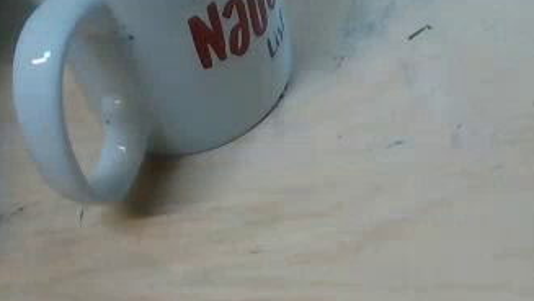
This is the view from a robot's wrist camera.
What would a ruler say the handle at pixel <48, 35> is, lengthwise? 6.7 centimetres.
Distance of the handle at pixel <48, 35> from the lens? About 29.0 centimetres.
